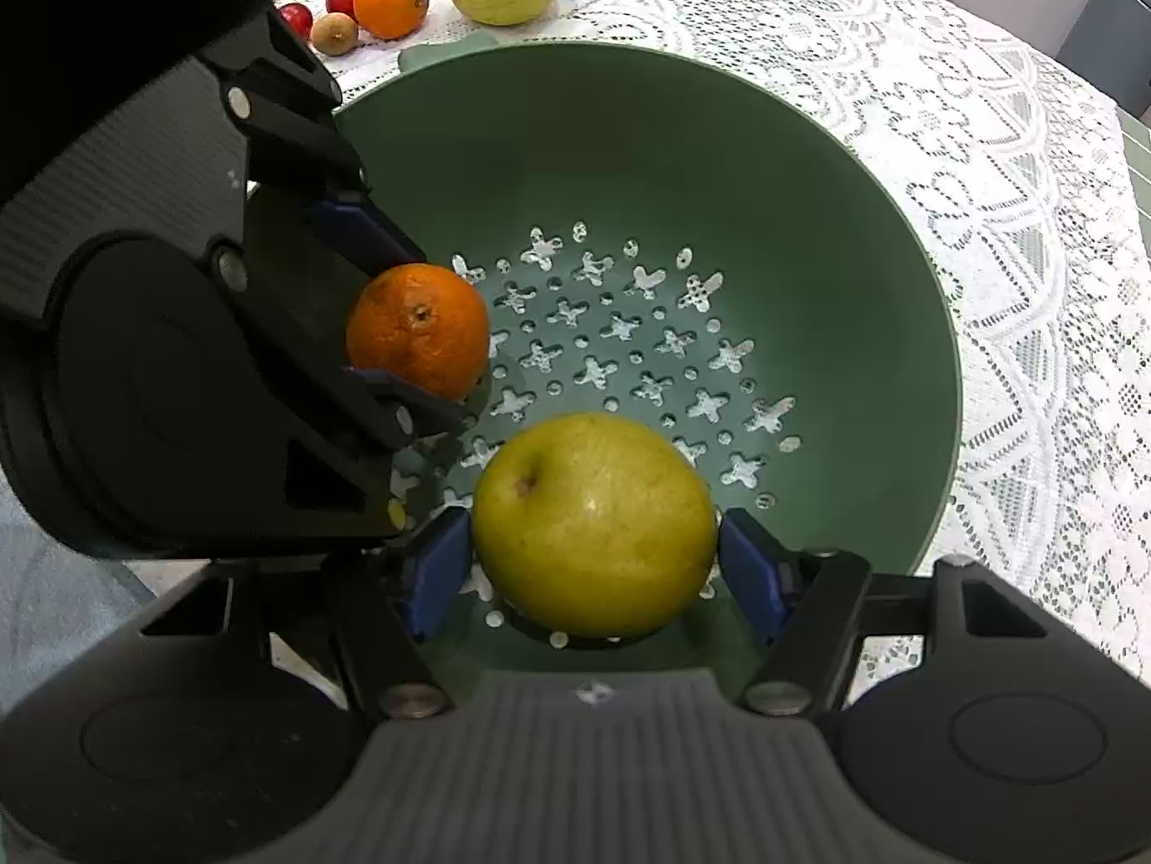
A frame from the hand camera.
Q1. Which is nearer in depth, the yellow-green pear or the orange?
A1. the yellow-green pear

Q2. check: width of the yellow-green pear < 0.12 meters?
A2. yes

